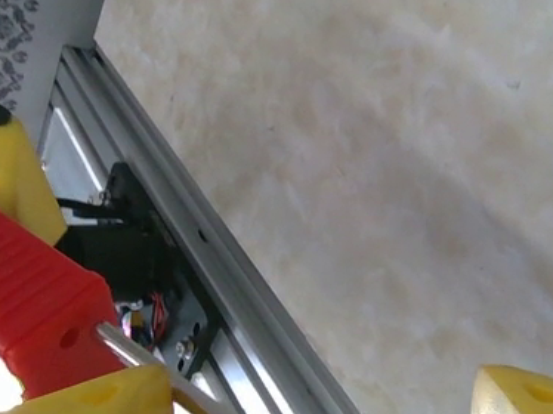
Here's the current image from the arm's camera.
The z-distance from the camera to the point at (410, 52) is 0.270m.
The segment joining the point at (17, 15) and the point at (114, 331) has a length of 0.604m.
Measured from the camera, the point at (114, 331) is 0.107m away.
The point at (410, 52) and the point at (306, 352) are 0.174m apart.
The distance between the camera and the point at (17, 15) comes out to 0.614m.
